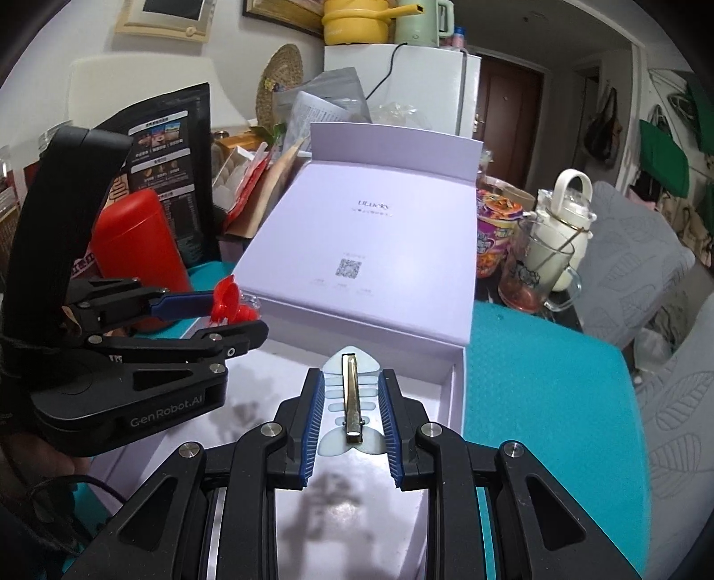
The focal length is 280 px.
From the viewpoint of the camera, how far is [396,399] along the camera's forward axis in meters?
0.10

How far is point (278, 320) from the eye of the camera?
0.799ft

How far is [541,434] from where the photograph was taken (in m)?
0.18

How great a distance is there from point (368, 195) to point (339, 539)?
1.044ft

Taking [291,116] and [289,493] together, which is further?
[291,116]

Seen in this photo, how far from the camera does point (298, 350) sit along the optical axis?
25.8 centimetres

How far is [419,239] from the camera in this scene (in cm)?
24.8

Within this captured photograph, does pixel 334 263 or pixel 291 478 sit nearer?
pixel 291 478

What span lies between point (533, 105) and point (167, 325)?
3.99 meters

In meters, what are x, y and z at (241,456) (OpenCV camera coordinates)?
(-0.030, 0.042, 0.064)

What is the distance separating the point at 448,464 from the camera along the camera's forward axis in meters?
0.06

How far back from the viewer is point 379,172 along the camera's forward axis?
1.012ft

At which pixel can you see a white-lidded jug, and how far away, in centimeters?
(566, 222), 28.8 centimeters

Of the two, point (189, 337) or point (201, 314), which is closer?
point (201, 314)

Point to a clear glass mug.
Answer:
(535, 272)

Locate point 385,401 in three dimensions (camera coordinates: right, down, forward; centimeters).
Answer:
(1.3, 3.7, 9.8)

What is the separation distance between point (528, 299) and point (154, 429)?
1.278ft

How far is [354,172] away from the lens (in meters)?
0.31

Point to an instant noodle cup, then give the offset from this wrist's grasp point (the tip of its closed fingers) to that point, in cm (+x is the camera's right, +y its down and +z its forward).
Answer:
(495,222), offset (18.3, -14.1, 17.6)

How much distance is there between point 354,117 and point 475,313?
36.6 cm
